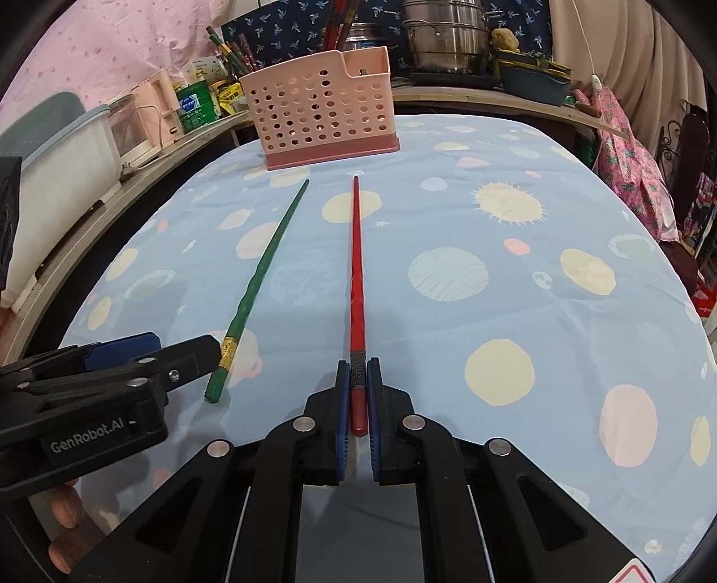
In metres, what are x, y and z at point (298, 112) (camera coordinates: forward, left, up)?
(0.281, 0.077, 0.234)

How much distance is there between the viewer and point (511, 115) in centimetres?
52.8

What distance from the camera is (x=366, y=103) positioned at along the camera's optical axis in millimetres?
272

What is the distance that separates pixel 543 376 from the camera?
110 mm

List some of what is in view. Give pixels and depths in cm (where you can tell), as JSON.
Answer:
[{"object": "blue basin", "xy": [533, 80]}, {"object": "pink perforated utensil basket", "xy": [321, 112], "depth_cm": 28.0}, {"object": "red chopstick", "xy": [357, 268], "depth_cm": 17.2}, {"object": "white tub", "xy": [58, 179]}, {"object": "green chopstick", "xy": [261, 269], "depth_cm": 19.0}]

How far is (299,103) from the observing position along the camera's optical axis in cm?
27.1

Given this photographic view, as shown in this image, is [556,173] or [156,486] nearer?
[156,486]

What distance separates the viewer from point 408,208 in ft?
0.713

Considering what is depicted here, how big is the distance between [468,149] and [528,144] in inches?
4.73

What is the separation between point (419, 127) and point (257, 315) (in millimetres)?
405

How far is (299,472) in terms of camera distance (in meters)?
0.065

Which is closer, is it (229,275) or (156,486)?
(156,486)

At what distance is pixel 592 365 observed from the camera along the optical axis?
0.345 feet

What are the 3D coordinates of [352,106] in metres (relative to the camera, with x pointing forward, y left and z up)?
(0.275, 0.009, 0.233)

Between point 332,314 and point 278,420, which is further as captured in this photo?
point 332,314

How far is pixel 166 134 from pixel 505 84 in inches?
39.91

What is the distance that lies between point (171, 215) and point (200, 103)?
0.587 metres

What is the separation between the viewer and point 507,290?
14.7cm
